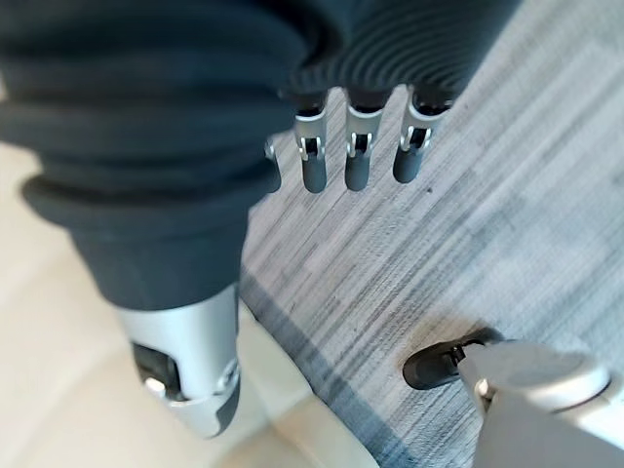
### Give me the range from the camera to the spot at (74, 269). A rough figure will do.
roughly 50 centimeters

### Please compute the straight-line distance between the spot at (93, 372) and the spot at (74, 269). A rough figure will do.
roughly 19 centimeters

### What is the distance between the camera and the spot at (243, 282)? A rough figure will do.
roughly 77 centimeters

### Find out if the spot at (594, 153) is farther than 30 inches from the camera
no

